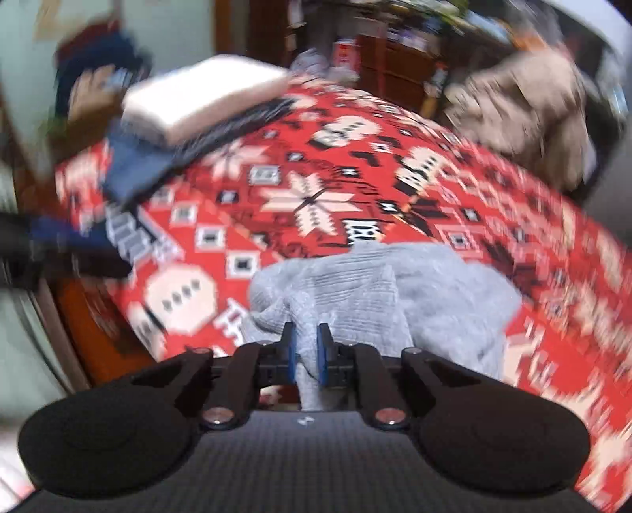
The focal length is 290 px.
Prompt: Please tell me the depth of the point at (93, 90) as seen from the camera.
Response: The camera sees the point at (93, 90) at a depth of 32.9 inches.

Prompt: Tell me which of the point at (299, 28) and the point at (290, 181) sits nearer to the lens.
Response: Of the point at (299, 28) and the point at (290, 181), the camera is closer to the point at (290, 181).

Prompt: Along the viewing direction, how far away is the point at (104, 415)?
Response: The z-distance from the camera to the point at (104, 415) is 1.8 inches.

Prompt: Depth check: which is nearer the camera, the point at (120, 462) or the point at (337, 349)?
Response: In this photo, of the point at (120, 462) and the point at (337, 349), the one closer to the camera is the point at (120, 462).

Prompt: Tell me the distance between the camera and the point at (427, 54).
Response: Measured from the camera, the point at (427, 54) is 50.0 inches away.

